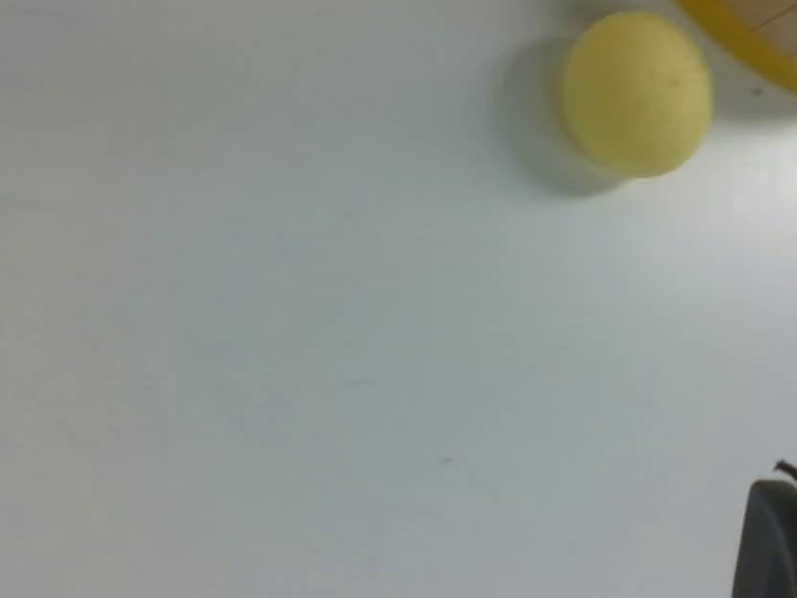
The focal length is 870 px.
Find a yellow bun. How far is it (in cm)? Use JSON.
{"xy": [637, 83], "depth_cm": 27.6}
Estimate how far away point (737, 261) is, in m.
0.328
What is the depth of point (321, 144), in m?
0.267
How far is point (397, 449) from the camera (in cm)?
26.5
